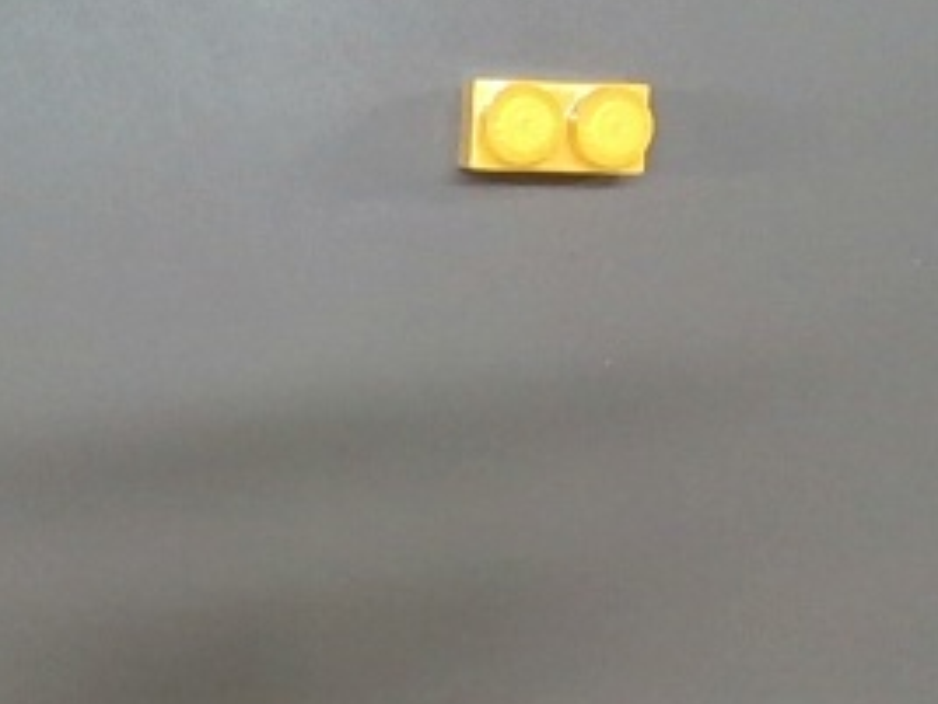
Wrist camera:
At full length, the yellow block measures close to 0.064 meters.
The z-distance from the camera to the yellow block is 0.459 meters.
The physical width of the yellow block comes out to 0.031 meters.
